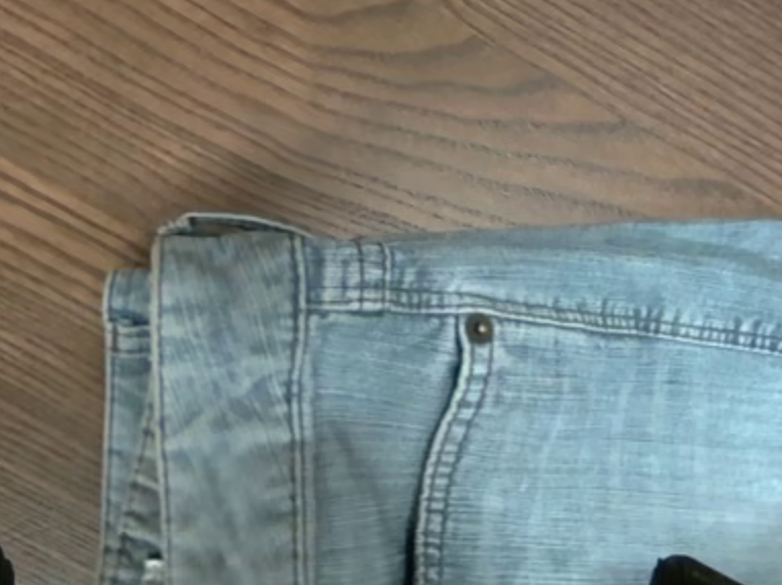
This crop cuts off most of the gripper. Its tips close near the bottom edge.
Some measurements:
Question: What's the remaining forward stroke to the jeans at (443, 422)?
Answer: 14.1 cm ahead.

Question: Give the horizontal offset in the image from the fingertips to the jeans.
Answer: 4.1 cm to the right or so.

